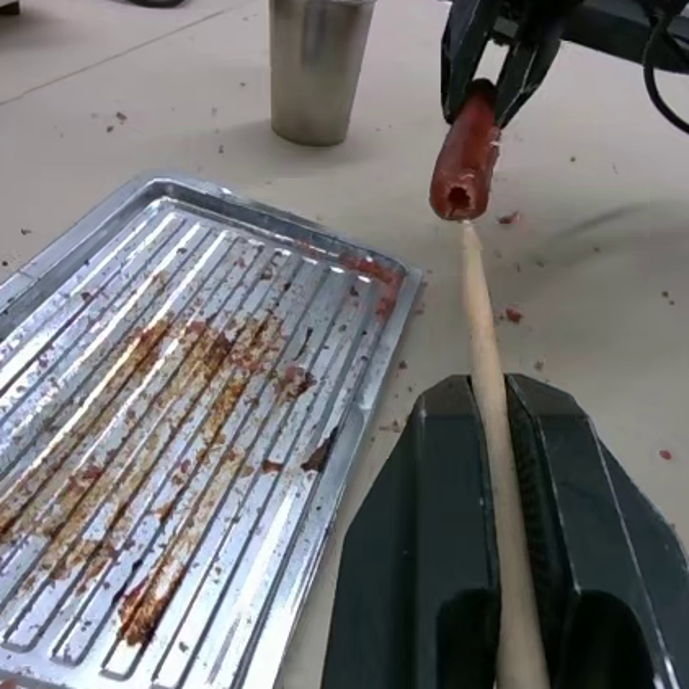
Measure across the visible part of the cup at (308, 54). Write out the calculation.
Real span ≈ 5.5 cm
Endpoints: (270, 54), (363, 54)
Apparent span = 363 - 270 = 93 px
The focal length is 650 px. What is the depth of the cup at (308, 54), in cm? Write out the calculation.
Depth = focal length · real span / apparent span = 650 · 5.5 / 93 = 38.4 cm
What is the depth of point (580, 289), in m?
0.350
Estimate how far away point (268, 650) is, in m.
0.175
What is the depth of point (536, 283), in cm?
34.5
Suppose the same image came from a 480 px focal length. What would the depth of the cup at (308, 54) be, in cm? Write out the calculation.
Depth = focal length · real span / apparent span = 480 · 5.5 / 93 = 28.4 cm
